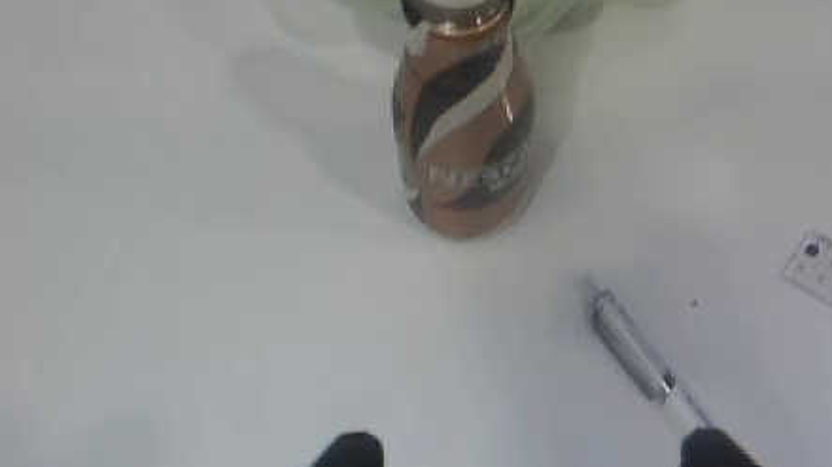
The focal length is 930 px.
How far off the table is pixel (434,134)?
86 millimetres

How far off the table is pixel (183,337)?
0 millimetres

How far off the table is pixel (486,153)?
76 millimetres

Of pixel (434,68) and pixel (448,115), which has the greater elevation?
pixel (434,68)

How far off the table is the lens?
383 millimetres

